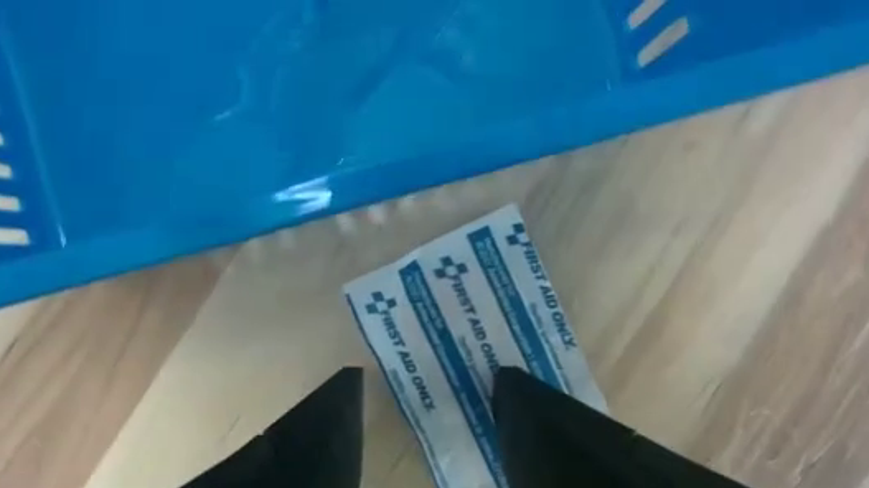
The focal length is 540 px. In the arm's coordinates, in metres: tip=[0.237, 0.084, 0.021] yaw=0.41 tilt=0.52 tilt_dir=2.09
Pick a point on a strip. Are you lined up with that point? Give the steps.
Strip: pixel (472, 337)
Going straight down, the gripper lands at: (433, 394)
Offset right in the image ≈ 0.008 m
Offset up in the image ≈ 0.012 m
Image right, in the arm's axes = (cos(yaw), sin(yaw)) = (cos(0.41), sin(0.41)) = (0.917, 0.399)
Image up, in the arm's axes = (-sin(yaw), cos(yaw)) = (-0.399, 0.917)
Move = offset right * image right + offset up * image up = 0.008 * (0.917, 0.399) + 0.012 * (-0.399, 0.917) = (0.003, 0.014) m
Goal = tip + move = (0.237, 0.084) + (0.003, 0.014) = (0.240, 0.098) m
Distance to move = sqrt(0.003^2 + 0.014^2) = 0.014 m
Lined up (within 0.02 m)? 0.014 < 0.02, so yes
